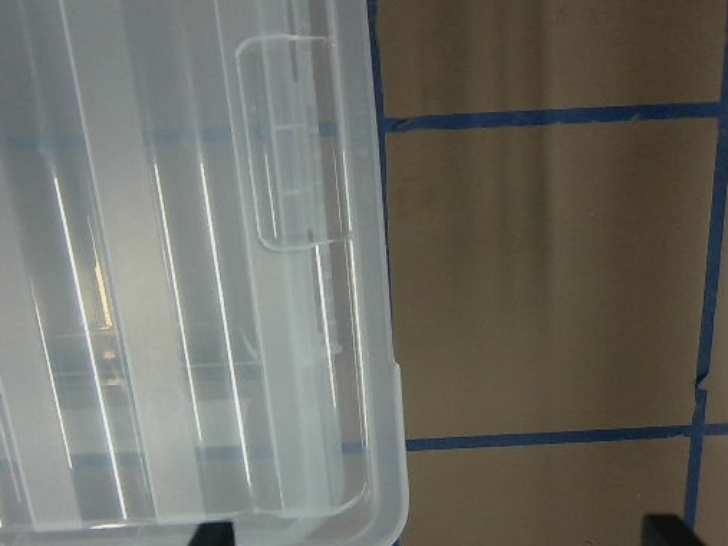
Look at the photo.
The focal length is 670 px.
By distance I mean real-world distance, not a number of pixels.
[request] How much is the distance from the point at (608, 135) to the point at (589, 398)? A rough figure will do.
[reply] 0.20m
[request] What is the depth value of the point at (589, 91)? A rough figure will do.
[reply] 0.45m
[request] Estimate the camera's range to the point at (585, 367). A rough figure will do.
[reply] 0.50m
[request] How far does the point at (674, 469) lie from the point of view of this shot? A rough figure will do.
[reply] 0.52m
